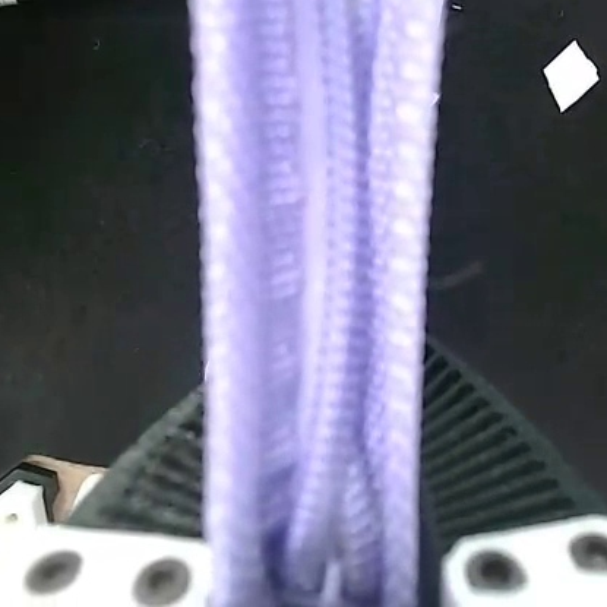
### Assuming the camera doesn't move, which way should the small white scrap located at (571, 72) be pushed sideways so it sits in the horizontal centre of the image?
A: left B: right
A

### Is the small white scrap located at (571, 72) narrow enough for fingers limited to a 40 mm opening?
A: No B: Yes
B

